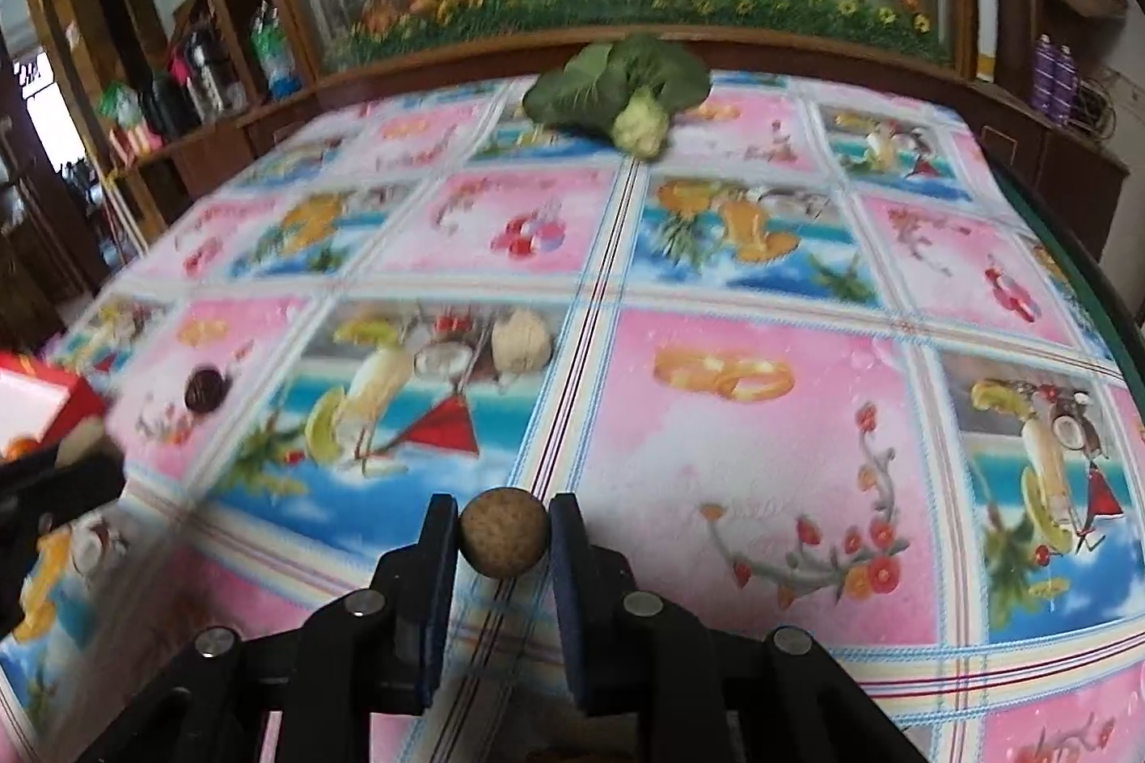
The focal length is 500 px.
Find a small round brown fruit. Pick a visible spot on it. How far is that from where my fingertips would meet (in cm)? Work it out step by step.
Where the fingertips would meet: at (503, 523), depth ≈ 12.9 cm
Small round brown fruit: at (503, 533), depth ≈ 10.6 cm
Forward = object depth − fingertip depth = 10.6 − 12.9 = -2.3 cm
Right of the fingertips ≈ 0.0 cm
Down from the fingertips ≈ -0.4 cm
Distance = √(forward² + right² + down²) = √((-2.3)² + 0.0² + (-0.4)²) = 2.3 cm
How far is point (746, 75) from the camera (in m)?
0.349
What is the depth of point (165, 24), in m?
1.289
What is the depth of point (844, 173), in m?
0.257
